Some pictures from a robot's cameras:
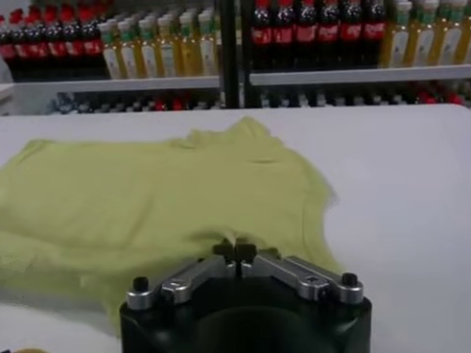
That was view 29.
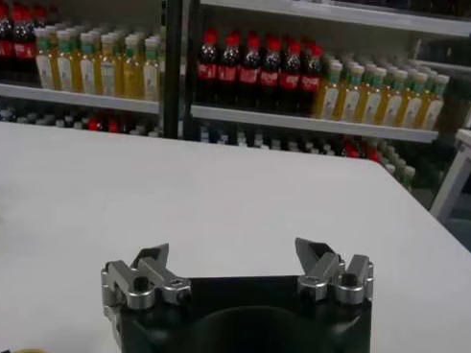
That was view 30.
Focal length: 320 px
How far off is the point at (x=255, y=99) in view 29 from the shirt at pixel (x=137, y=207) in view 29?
875 mm
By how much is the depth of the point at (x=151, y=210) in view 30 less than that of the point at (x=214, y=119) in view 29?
207 mm
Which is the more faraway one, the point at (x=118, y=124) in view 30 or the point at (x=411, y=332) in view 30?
the point at (x=118, y=124) in view 30
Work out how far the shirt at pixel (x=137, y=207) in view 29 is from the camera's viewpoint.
416 mm
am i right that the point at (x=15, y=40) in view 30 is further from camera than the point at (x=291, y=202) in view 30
yes
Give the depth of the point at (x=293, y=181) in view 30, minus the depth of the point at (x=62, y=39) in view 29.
-593 mm
